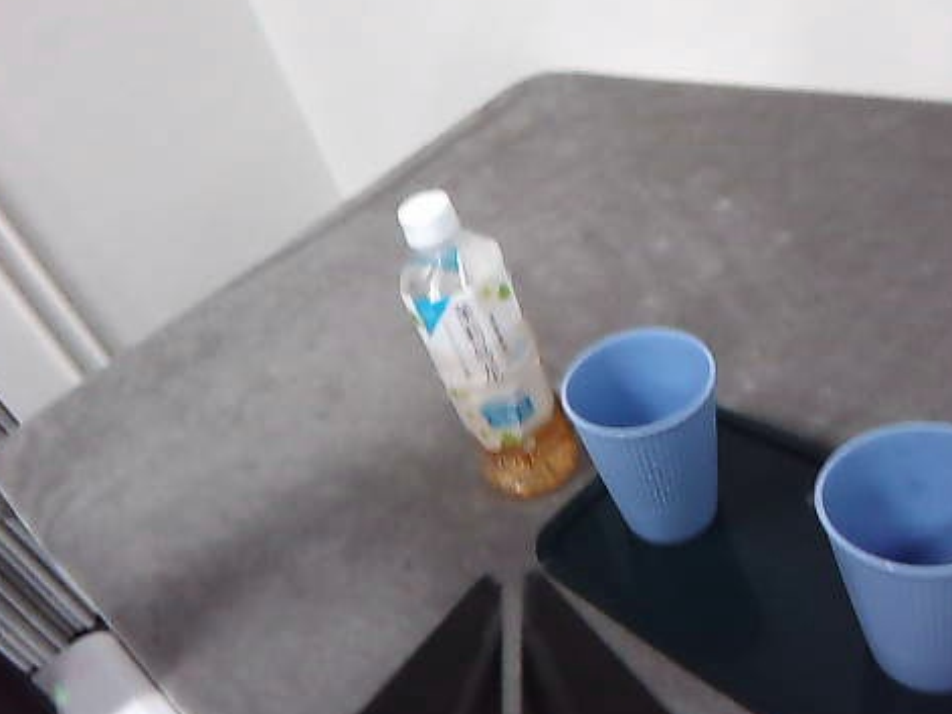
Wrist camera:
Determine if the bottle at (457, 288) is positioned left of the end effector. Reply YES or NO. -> YES
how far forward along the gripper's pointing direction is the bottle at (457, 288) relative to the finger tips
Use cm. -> 37.8 centimetres
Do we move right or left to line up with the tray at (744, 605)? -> Right
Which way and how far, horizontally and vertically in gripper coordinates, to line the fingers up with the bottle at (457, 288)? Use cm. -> 2.7 centimetres left, then 5.8 centimetres down
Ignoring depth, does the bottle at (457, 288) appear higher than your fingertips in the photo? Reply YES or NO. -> YES
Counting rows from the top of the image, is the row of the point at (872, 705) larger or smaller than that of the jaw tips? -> Larger
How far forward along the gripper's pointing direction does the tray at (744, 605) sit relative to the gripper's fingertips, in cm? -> 30.4 centimetres
